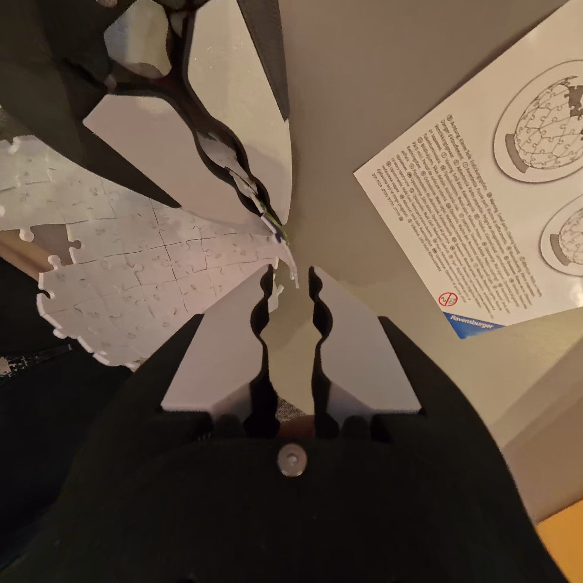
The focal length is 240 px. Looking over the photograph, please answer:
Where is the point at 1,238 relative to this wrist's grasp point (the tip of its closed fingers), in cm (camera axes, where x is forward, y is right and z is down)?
(11.8, -32.2, -4.4)

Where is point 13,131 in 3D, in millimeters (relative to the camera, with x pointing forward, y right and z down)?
(178, -203, -116)

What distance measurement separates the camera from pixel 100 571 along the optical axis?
37mm

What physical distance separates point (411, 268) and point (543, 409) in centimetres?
16.7

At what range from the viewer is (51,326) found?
26.2 cm

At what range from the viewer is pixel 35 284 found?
0.911ft

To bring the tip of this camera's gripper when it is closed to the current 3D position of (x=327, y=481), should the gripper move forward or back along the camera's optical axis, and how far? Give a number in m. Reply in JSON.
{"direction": "back", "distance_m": 0.106}

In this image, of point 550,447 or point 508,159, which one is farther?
point 550,447

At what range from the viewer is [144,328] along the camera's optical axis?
0.158 metres

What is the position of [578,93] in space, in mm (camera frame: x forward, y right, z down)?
(116, 137, -94)

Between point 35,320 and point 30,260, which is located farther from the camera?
point 30,260

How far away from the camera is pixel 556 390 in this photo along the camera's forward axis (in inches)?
7.43

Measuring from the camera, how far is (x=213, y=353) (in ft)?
0.255

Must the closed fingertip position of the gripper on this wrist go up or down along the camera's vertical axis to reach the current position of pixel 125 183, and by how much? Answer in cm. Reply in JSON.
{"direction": "up", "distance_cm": 2.9}

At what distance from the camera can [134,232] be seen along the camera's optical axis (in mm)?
164

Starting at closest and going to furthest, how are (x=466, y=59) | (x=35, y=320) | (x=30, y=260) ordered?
(x=466, y=59)
(x=35, y=320)
(x=30, y=260)

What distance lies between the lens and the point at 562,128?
0.122m

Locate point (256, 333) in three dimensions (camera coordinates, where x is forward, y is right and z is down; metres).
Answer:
(0.095, -0.014, 0.016)

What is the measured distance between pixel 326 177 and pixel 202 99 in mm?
90

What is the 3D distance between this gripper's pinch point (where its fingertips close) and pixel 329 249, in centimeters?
4.4

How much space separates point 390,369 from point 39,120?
0.134m

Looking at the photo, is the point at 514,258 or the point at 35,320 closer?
the point at 514,258

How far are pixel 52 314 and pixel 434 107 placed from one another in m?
0.226

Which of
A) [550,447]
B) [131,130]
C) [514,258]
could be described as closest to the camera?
[131,130]

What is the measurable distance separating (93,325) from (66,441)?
0.665 feet

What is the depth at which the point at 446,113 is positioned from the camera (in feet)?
0.428

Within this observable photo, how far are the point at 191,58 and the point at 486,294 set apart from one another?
20.6cm
